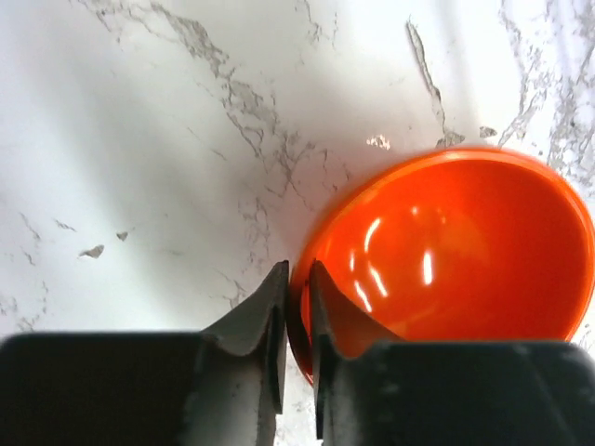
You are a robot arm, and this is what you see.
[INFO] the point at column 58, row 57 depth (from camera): 14.3 cm
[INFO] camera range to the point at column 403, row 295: 17.0 cm
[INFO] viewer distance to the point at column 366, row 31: 15.9 cm
